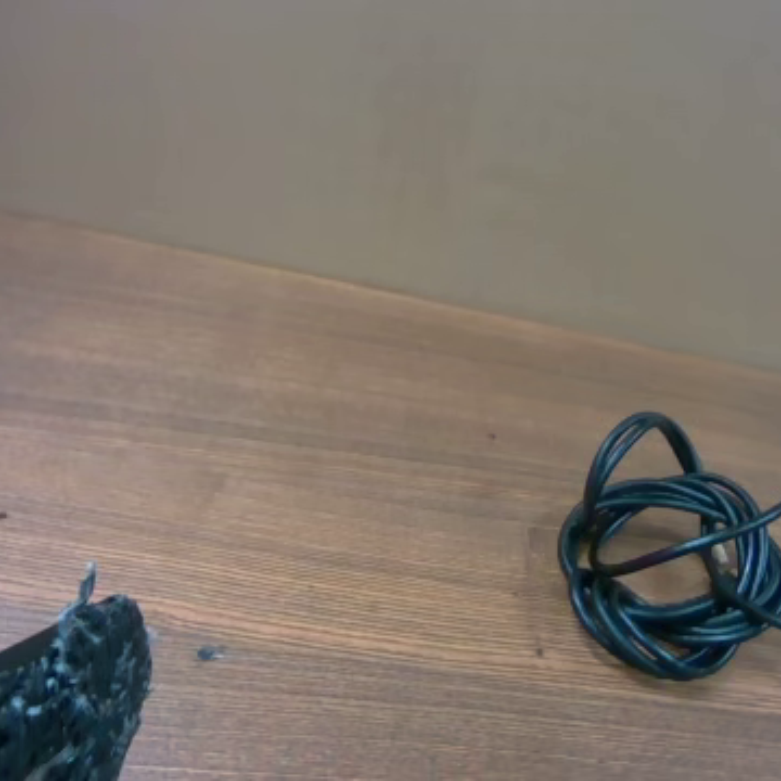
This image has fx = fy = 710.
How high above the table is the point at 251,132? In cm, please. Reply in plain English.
It's 10.3 cm up.
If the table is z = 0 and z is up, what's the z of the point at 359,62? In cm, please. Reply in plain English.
It's 17.3 cm up.
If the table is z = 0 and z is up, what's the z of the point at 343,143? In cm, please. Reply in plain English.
Its height is 11.1 cm.
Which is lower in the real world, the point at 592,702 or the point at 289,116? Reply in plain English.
The point at 592,702 is lower.
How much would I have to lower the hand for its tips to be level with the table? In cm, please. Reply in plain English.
I'd estimate 17.1 cm.
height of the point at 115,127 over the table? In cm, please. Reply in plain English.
It's 8.3 cm up.
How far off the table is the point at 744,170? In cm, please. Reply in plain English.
Its height is 16.6 cm.
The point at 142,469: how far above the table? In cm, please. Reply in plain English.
Its height is 0.0 cm.
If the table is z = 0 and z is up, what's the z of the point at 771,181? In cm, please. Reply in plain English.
It's 16.3 cm up.
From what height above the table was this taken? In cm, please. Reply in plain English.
It's 24.6 cm up.
